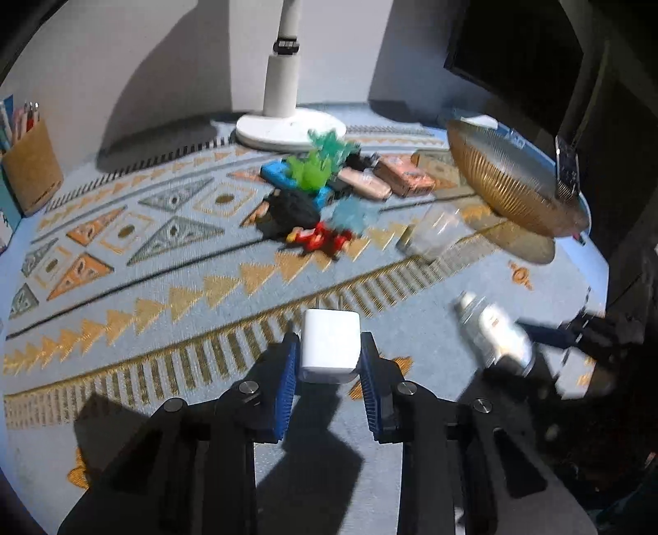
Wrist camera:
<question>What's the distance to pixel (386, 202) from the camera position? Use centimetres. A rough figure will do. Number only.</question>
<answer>24</answer>
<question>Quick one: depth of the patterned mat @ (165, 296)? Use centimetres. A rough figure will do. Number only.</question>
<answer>14</answer>
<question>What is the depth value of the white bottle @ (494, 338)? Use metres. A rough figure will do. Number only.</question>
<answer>0.14</answer>
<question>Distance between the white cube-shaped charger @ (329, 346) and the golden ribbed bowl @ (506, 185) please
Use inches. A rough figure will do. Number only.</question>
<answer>10</answer>
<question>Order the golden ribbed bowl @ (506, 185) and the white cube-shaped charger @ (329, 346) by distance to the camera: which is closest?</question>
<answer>white cube-shaped charger</answer>
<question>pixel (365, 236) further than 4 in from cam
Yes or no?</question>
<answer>Yes</answer>
